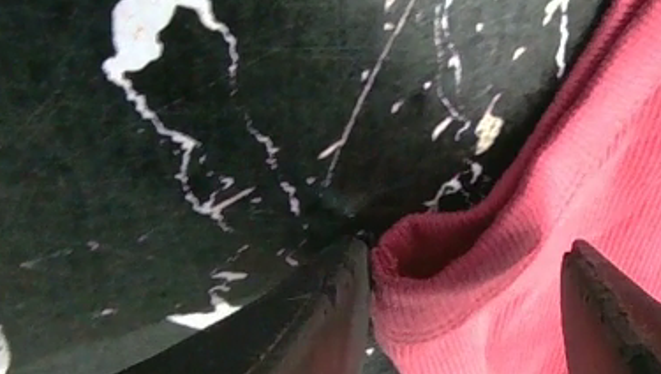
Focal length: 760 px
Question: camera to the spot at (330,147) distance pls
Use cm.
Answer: 13.2

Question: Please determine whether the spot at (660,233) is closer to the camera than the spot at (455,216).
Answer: no

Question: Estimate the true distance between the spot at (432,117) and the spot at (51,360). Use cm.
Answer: 7.8

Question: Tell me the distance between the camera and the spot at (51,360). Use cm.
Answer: 14.2

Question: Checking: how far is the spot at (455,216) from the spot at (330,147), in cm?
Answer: 3.6

